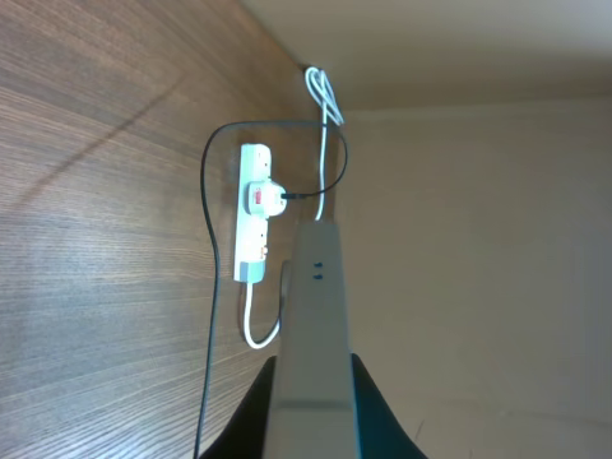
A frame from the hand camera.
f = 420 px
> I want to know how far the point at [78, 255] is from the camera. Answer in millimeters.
369
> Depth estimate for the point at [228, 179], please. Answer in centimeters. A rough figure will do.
58
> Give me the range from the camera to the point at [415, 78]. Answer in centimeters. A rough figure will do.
80
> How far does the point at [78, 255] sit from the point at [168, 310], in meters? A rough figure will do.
0.14
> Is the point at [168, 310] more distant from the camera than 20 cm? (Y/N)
Y
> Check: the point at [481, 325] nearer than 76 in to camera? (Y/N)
Y
